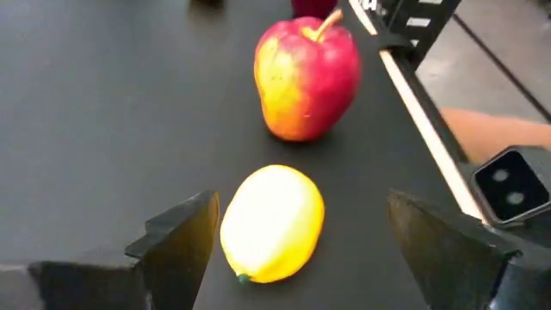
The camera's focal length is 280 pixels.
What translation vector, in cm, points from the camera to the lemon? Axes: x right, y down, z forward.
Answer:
(-0.3, 3.2, 14.0)
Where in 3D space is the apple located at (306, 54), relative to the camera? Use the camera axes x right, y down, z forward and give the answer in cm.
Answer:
(1.8, -6.3, 16.9)
